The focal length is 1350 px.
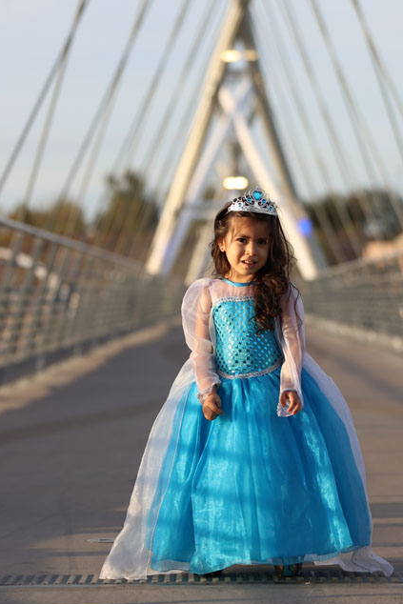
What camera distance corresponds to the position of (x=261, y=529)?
3.75 m

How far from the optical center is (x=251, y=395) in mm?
3957

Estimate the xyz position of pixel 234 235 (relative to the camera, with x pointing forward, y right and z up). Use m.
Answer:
(3.98, 0.10, 0.20)

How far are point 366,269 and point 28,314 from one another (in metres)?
11.1

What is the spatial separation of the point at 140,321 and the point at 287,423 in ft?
86.3

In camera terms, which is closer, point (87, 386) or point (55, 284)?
point (87, 386)

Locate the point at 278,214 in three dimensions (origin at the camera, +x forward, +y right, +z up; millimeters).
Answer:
(4074, 234, 264)

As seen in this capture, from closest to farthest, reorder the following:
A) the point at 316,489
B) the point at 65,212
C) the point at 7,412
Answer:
the point at 316,489
the point at 7,412
the point at 65,212

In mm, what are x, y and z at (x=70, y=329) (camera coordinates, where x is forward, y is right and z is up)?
(16805, -1638, -339)

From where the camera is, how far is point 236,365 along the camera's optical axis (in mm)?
4020

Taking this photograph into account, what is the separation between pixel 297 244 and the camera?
120ft

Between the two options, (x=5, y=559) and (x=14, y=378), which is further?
(x=14, y=378)

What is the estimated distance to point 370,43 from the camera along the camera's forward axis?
18.4 metres

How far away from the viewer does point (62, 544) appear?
439 cm

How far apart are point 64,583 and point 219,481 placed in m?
0.52

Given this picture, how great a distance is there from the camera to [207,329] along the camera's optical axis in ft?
13.3

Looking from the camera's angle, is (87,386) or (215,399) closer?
(215,399)

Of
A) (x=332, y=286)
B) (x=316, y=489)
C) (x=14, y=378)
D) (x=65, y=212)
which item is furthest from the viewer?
(x=65, y=212)

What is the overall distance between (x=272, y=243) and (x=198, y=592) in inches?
41.0

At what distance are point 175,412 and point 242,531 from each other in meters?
0.45

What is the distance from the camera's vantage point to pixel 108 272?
2269 centimetres

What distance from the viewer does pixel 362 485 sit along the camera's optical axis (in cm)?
390

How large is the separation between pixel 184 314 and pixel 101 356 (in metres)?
12.9
